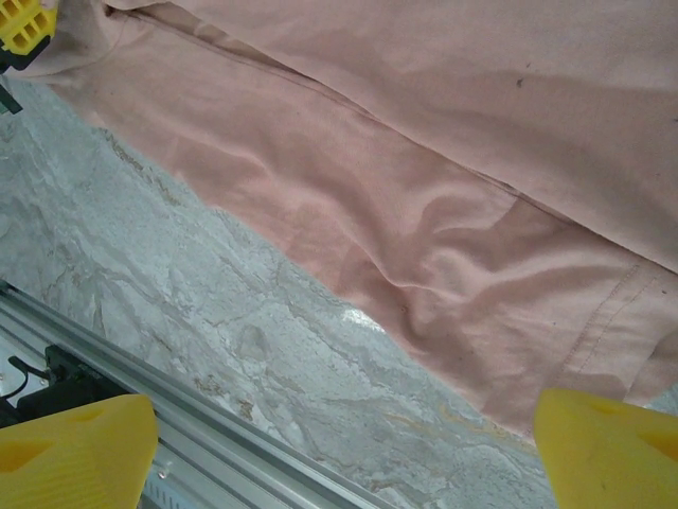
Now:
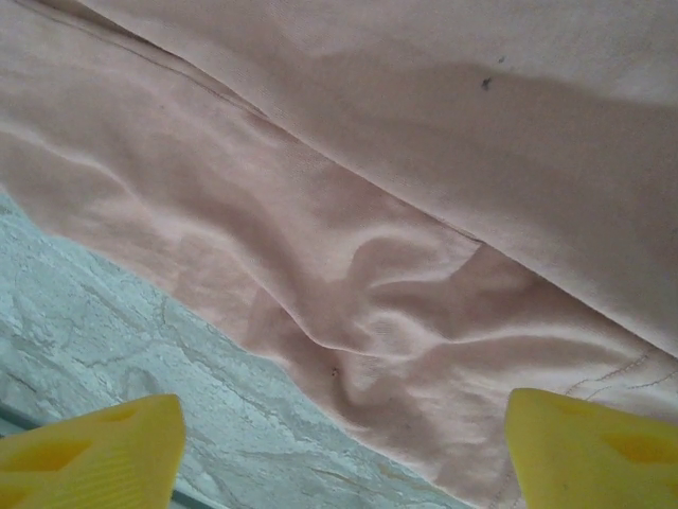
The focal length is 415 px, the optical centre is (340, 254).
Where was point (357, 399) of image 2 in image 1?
[420, 331]
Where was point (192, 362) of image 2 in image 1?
[294, 317]
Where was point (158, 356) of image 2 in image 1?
[269, 314]
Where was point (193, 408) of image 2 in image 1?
[288, 355]
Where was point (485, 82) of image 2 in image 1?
[519, 81]
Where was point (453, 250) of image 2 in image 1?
[496, 202]
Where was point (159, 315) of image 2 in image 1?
[274, 278]
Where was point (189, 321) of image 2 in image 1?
[295, 277]
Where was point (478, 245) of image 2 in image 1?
[515, 199]
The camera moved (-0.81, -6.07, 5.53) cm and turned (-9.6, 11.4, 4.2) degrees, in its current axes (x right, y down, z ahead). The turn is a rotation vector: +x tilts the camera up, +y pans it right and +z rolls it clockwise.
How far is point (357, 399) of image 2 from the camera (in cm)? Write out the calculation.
Same point in image 1: (420, 331)
Lens distortion: small
Without the rotation = (420, 331) rotated by (9.6, -11.4, -4.2) degrees = (338, 257)
Parallax in y = 257 - 399 = -142 px
Pixels from centre = 257 - 254 = 3 px
Depth = (focal length × move down - pixels from centre × move ahead) / parallax = (415 × (-6.07) - 3 × 5.53) / (-142) = (-2519.05 - 16.59) / (-142) = -2535.64 / (-142) = 17.9 cm
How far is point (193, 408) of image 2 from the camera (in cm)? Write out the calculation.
Same point in image 1: (288, 355)
Lens distortion: small
Without the rotation = (288, 355) rotated by (9.6, -11.4, -4.2) degrees = (209, 293)
Parallax in y = 293 - 408 = -115 px
Pixels from centre = 293 - 254 = 39 px
Depth = (focal length × move down - pixels from centre × move ahead) / parallax = (415 × (-6.07) - 39 × 5.53) / (-115) = (-2519.05 - 215.67) / (-115) = -2734.72 / (-115) = 23.8 cm
